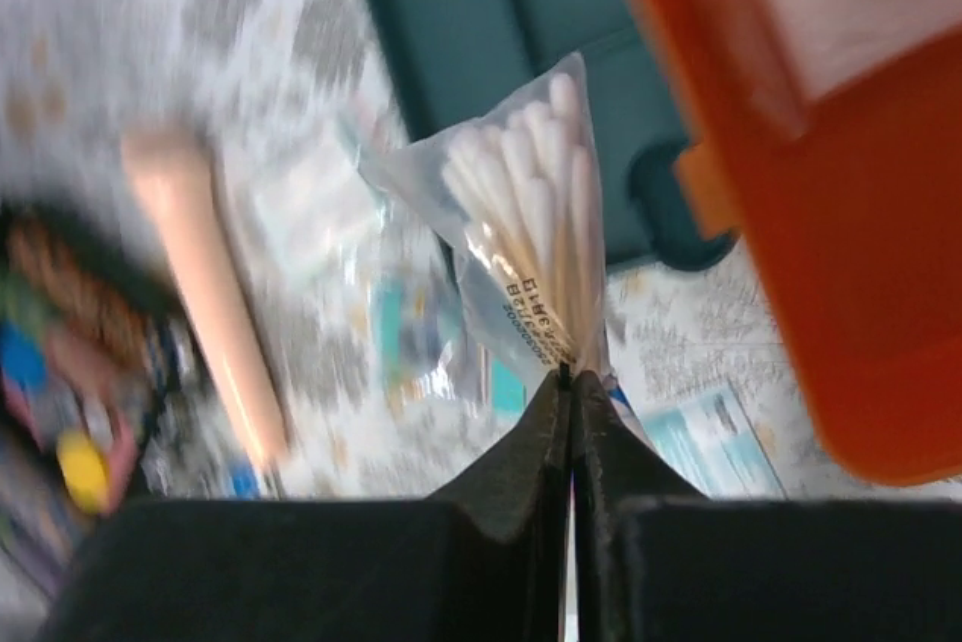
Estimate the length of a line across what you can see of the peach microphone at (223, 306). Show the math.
Real span ~ 22.4 cm
Opposite edges: (153, 129), (281, 451)
Apparent span = sqrt((281 - 153)**2 + (451 - 129)**2) = 347 px
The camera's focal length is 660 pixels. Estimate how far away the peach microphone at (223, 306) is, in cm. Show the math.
Depth = focal length * real span / apparent span = 660 * 22.4 / 347 = 42.6 cm
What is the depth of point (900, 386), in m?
0.29
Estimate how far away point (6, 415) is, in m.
0.54
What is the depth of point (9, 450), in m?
0.52
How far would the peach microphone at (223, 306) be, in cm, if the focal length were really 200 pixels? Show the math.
Depth = focal length * real span / apparent span = 200 * 22.4 / 347 = 12.9 cm
